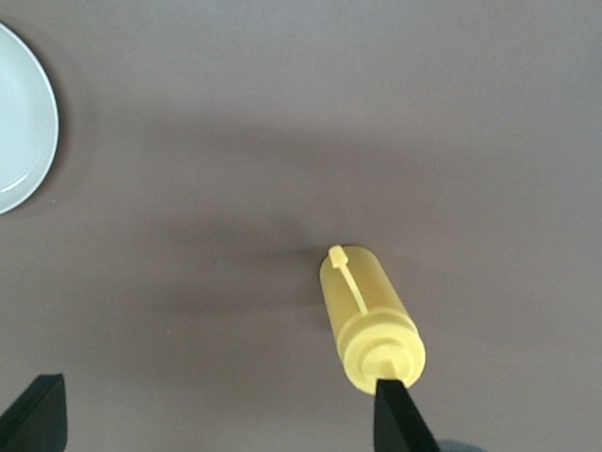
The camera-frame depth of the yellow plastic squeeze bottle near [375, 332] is 0.39 metres.
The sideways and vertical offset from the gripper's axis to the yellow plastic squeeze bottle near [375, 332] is 0.10 metres to the right and 0.06 metres down.
